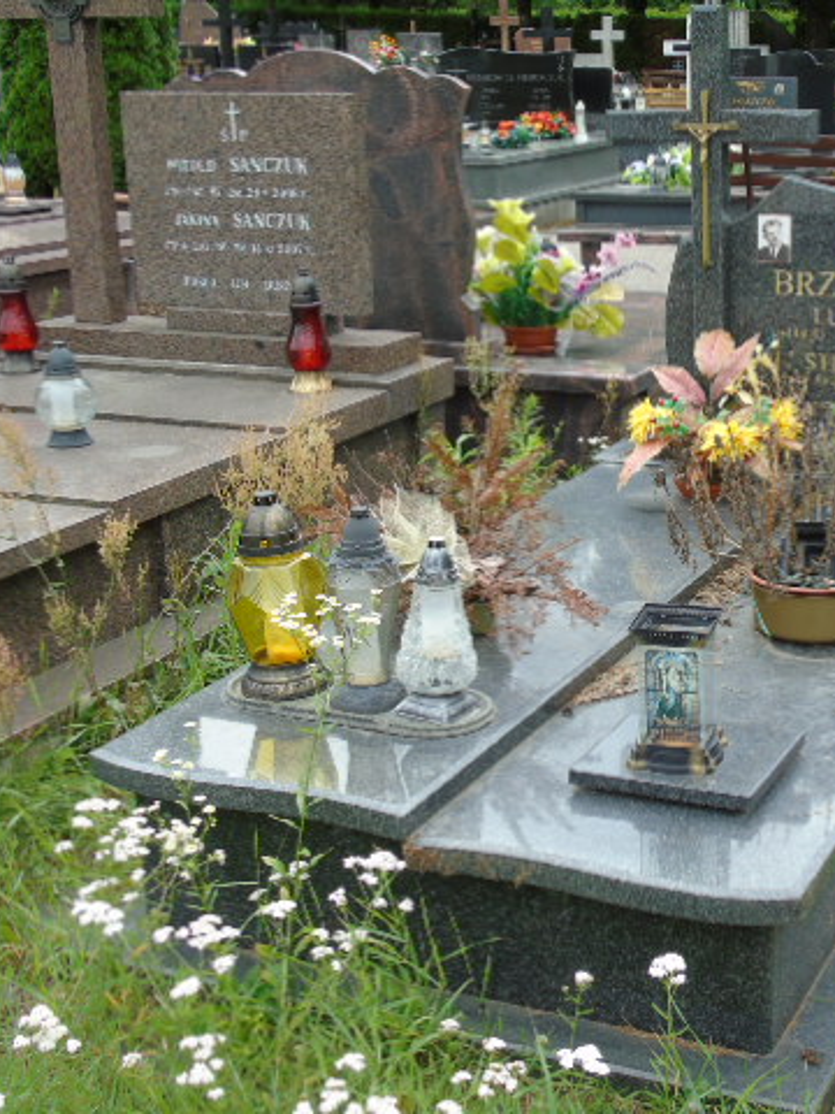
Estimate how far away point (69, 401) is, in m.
4.234
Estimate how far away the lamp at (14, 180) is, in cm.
936.2
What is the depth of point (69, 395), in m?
4.234
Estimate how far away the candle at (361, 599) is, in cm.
266.2
